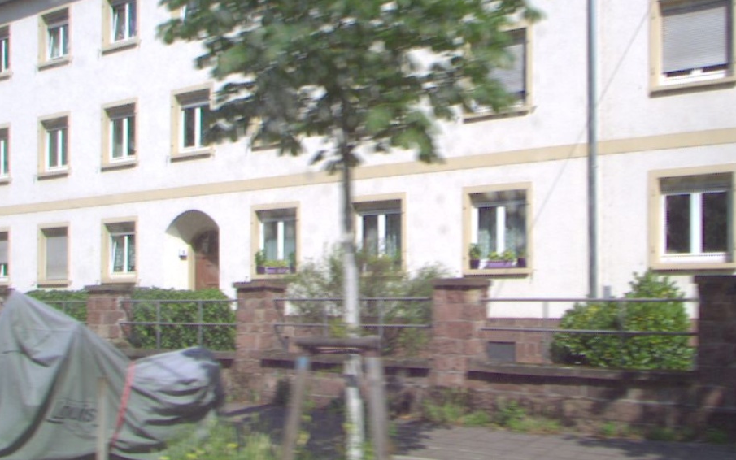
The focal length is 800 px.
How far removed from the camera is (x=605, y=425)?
26.5 feet

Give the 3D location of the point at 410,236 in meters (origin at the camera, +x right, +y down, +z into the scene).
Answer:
(0.87, 0.13, 16.48)

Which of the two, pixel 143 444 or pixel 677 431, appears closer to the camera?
pixel 143 444

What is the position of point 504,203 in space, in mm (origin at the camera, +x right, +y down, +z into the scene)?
(2665, -488, 15635)

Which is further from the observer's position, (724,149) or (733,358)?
(724,149)

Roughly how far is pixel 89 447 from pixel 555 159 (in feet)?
35.4

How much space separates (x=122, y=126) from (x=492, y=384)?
646 inches

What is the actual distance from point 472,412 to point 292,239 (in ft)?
34.3

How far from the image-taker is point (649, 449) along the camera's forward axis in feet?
24.3

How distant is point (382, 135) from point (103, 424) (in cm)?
293

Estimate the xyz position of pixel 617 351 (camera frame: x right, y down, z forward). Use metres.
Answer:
(3.76, 1.76, 11.87)

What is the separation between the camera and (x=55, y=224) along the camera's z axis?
22725mm

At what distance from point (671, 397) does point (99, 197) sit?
17507 mm

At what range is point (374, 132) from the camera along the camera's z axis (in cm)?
471

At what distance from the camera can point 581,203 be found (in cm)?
1459

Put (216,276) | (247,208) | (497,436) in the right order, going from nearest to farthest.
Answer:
(497,436) → (247,208) → (216,276)

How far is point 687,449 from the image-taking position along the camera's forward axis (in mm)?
7366

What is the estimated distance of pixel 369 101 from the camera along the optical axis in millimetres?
5517

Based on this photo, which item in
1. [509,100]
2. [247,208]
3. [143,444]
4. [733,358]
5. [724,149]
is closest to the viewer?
[509,100]

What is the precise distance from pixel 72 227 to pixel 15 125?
404 cm

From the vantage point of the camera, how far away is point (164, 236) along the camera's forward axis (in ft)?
66.8

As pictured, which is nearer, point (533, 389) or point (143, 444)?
point (143, 444)

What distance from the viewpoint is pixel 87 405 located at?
629 cm
